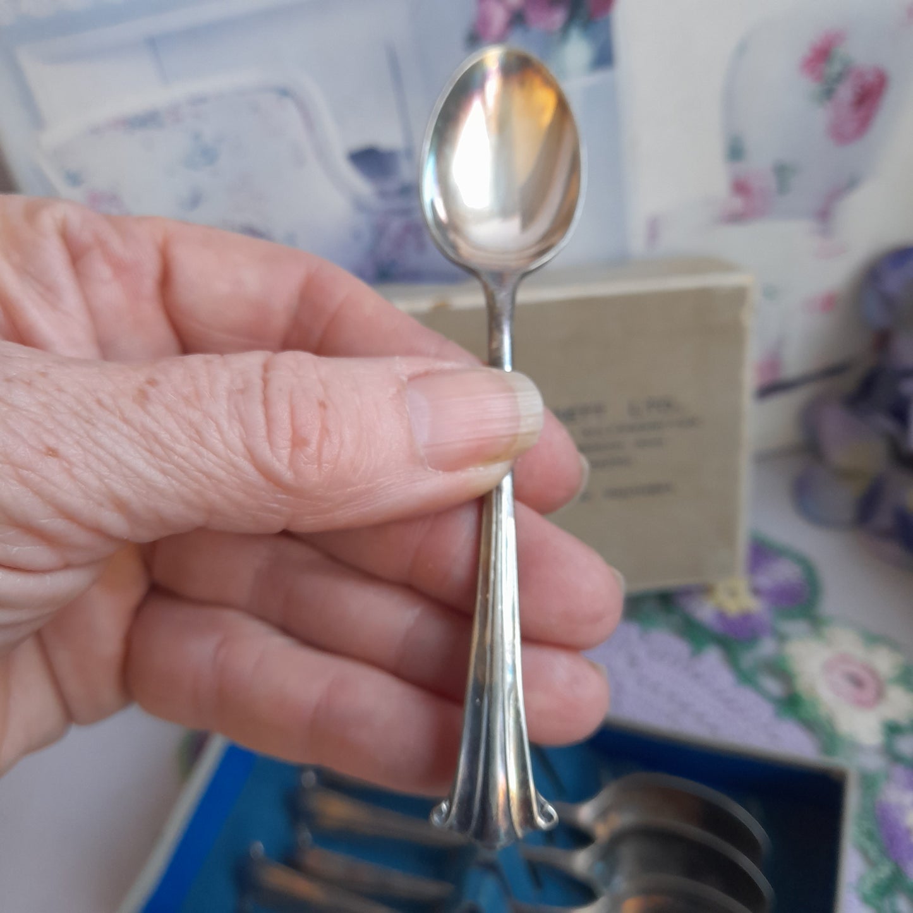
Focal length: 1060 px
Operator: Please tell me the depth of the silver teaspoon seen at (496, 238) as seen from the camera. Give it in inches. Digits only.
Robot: 5.7
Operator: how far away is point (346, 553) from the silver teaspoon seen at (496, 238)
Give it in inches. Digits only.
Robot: 1.8
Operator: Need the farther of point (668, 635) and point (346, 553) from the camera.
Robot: point (668, 635)
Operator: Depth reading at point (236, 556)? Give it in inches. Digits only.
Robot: 5.4
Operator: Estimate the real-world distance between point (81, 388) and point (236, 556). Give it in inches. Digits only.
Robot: 1.5
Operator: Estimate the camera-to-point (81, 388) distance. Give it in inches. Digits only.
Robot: 4.2
